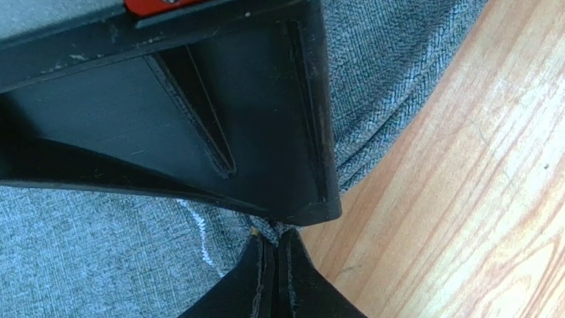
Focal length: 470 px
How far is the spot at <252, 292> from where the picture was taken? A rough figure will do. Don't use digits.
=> nine centimetres
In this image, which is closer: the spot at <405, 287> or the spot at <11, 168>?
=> the spot at <11, 168>
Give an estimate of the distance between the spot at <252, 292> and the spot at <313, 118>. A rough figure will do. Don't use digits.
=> four centimetres
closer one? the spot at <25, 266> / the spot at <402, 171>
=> the spot at <402, 171>
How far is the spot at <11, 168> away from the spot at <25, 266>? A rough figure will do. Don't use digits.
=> twelve centimetres
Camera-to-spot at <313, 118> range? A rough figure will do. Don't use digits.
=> nine centimetres
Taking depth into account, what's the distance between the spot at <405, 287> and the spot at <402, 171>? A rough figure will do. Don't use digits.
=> four centimetres
